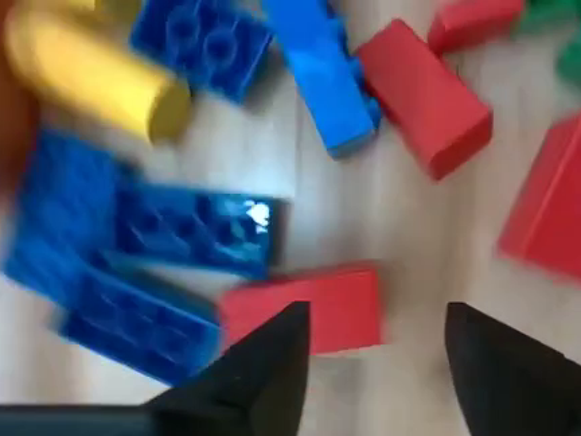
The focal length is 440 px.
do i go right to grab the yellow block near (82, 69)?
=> No
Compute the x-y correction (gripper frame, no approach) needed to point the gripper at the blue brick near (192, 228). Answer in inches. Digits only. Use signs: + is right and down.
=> [-2.7, -0.1]
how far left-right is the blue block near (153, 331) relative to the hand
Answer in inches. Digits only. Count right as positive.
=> -3.4
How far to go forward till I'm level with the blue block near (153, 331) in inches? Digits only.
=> 2.3
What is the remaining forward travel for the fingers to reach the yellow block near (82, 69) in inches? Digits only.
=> 3.1
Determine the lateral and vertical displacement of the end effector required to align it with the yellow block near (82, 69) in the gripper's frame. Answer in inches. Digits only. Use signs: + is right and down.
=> [-4.2, -2.5]
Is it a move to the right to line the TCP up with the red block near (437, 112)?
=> Yes
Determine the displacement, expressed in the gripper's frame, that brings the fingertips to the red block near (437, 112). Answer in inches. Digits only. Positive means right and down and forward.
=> [1.0, -1.8, 3.0]
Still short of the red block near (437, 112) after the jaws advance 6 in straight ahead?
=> No
